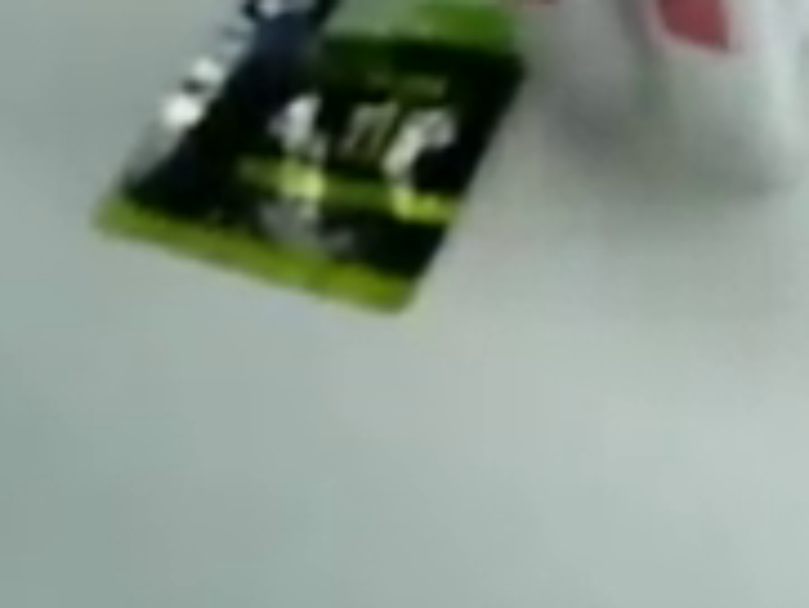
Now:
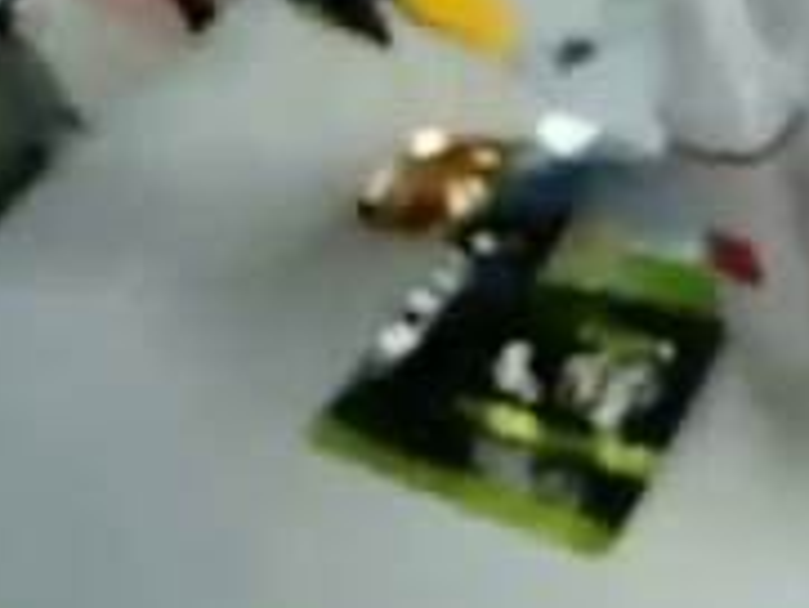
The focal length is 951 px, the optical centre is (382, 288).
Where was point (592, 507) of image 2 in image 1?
[387, 262]
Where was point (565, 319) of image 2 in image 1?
[353, 70]
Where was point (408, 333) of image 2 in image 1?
[192, 103]
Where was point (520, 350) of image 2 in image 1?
[307, 106]
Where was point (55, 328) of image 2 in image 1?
out of view
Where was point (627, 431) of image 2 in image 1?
[420, 177]
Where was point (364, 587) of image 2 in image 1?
[153, 371]
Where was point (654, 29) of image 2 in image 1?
out of view
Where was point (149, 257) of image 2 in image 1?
out of view
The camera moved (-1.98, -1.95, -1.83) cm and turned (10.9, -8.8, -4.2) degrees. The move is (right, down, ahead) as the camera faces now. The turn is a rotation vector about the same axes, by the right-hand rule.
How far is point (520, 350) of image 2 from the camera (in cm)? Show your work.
Match in image 1: (307, 106)
Lens distortion: small
With the camera's turn undone = (307, 106) rotated by (-10.9, 8.8, 4.2) degrees = (460, 290)
Shift in x = 460 - 520 = -60 px
Pixels from centre = 460 - 382 = 78 px
Depth = (focal length * move right - pixels from centre * move ahead) / shift = (951 * (-1.98) - 78 * (-1.83)) / (-60) = (-1882.98 - (-142.74)) / (-60) = -1740.24 / (-60) = 29.0 cm
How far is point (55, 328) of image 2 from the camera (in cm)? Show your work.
Match in image 1: out of view, so can't triangulate
Depth by eye ~ 46.1 cm
